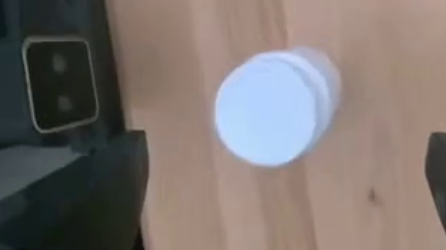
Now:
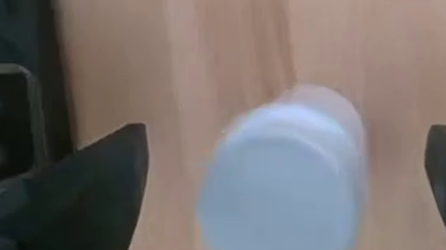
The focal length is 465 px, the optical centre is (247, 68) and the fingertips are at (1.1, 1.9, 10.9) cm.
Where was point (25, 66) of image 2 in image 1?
[84, 38]
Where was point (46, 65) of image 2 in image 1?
[98, 40]
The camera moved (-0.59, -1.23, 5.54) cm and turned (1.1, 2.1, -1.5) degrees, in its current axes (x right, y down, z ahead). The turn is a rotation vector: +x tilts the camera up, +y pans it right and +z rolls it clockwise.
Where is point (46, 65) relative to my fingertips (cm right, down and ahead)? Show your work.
In image 1: (98, 40)
Lens distortion: small
Without the rotation = (98, 40) rotated by (-1.1, -2.1, 1.5) degrees = (80, 44)
Disparity in x = 80 - 46 = 34 px
Pixels from centre = 80 - 247 = -167 px
Depth = (focal length × move right - pixels from centre × move ahead) / disparity = (465 × (-0.59) - (-167) × 5.54) / 34 = (-274.35 - (-925.18)) / 34 = 650.83 / 34 = 19.1 cm
Right of the camera = (x - centre x) × depth / focal length = (46 - 247) × 19.1 / 465 = -8.3 cm
Down from the camera = (y - centre y) × depth / focal length = (65 - 68) × 19.1 / 465 = -0.1 cm
Offset = (right, down, depth) - fingertips = (-8.3, -0.1, 19.1) - (1.1, 1.9, 10.9) = (-9.4, -2.0, 8.2) cm
Between the fingers? no
